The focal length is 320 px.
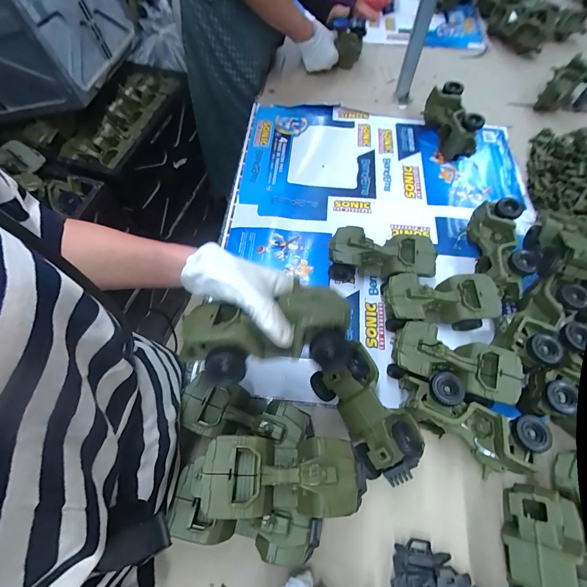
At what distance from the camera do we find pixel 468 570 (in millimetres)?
396

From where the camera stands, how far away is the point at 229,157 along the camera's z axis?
98.4 cm

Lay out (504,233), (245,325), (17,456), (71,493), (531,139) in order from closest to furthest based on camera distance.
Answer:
(17,456) < (71,493) < (245,325) < (504,233) < (531,139)

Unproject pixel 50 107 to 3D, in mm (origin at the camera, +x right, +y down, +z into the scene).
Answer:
(-572, -438, 751)

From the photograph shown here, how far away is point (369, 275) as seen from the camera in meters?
0.587

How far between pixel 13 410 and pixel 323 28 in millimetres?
996

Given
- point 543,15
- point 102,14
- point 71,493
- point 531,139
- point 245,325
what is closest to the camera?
point 71,493

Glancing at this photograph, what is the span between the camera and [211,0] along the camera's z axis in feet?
2.177

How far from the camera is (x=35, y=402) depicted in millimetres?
191

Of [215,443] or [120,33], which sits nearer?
[215,443]

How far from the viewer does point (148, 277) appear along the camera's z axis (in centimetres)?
35.5

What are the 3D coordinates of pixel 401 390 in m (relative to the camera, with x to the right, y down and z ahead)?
(0.172, 0.155, 0.509)

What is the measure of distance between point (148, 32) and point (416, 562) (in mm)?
1748

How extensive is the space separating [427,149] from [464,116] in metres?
0.097

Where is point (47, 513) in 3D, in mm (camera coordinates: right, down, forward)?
(-149, 133, 194)

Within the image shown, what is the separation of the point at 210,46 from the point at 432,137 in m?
0.559

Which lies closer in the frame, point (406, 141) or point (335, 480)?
point (335, 480)

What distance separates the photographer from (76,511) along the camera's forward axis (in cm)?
21.4

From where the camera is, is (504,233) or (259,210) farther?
(259,210)

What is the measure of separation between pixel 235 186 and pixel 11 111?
1.927 ft

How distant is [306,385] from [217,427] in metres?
0.149

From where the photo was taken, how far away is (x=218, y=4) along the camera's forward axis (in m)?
0.666

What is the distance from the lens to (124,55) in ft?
2.854
